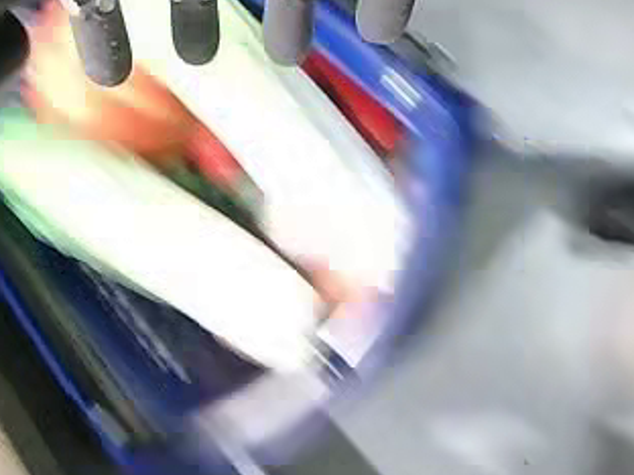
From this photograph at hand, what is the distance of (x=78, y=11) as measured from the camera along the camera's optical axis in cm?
14.6

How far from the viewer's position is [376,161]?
48.2 cm

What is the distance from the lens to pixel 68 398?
463mm

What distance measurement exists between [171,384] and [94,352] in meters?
0.070

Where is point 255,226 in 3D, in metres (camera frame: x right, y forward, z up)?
(-0.050, 0.508, 0.009)

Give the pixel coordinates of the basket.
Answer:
(425, 204)

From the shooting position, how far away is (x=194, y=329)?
565 mm

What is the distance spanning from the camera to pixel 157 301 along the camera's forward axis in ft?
1.801

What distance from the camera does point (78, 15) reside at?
0.149m

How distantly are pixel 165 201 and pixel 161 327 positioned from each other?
0.427 ft

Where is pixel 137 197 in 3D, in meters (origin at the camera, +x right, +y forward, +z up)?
(-0.141, 0.492, 0.031)

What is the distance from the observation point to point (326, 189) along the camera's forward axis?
0.489 metres

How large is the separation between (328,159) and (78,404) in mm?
258

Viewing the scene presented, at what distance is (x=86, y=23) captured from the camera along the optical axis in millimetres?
152
